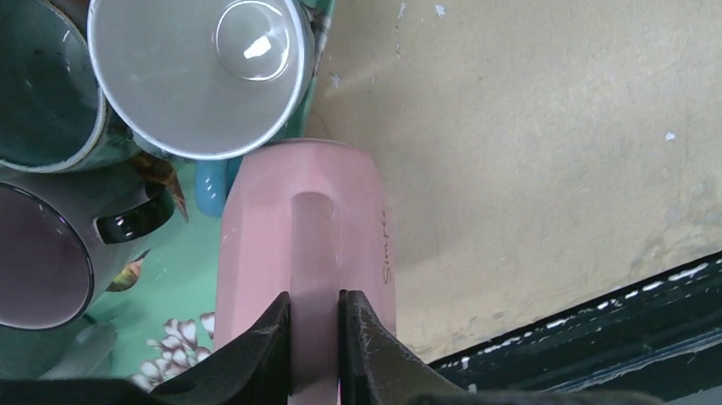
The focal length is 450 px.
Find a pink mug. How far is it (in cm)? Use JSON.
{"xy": [307, 238], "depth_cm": 15.1}
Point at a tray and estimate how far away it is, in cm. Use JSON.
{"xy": [160, 311], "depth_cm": 34.2}
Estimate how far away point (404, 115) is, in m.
0.277
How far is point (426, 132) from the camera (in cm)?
28.1
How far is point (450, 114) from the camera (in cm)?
27.6
